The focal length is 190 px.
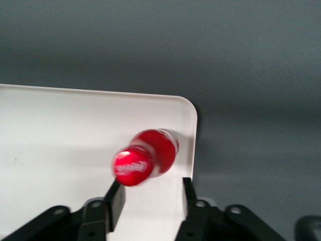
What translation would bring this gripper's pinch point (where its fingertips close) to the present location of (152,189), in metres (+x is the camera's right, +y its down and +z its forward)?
(-0.008, 0.060, 0.159)

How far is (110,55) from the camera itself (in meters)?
0.33

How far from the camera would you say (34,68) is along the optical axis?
0.34 m

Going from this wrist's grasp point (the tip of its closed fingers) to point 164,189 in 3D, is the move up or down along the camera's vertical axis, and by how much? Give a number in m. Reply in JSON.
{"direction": "down", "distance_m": 0.059}

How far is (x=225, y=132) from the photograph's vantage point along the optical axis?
311 millimetres

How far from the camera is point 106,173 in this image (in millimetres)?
321

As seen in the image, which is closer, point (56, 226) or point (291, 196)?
point (56, 226)

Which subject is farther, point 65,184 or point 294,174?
point 65,184

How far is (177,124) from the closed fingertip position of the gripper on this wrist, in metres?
0.17

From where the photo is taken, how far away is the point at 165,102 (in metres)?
0.32

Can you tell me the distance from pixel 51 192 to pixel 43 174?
3.3cm

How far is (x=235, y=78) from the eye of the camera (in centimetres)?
31.2

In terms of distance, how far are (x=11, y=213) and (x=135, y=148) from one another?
0.34 meters

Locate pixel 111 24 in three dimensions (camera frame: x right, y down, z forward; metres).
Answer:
(-0.088, -0.165, 0.330)

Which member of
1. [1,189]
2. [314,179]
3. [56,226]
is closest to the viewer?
[56,226]

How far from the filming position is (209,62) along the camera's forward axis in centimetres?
31.6

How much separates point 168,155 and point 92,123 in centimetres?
18.7

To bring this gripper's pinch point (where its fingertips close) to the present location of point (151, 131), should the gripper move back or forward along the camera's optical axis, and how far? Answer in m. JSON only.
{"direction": "forward", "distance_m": 0.049}

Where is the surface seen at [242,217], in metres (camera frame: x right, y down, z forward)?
(0.038, 0.046, 0.092)

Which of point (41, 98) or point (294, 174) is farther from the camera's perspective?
point (41, 98)

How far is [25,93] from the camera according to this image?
336mm

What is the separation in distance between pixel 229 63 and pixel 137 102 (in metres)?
0.16

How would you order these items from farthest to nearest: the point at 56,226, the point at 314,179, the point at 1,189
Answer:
the point at 1,189 → the point at 314,179 → the point at 56,226

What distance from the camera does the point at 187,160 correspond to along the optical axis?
311mm

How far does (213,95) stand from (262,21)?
0.15 meters

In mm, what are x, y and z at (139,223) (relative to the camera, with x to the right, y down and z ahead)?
(-38, 167, 314)

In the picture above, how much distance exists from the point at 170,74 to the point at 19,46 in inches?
10.79
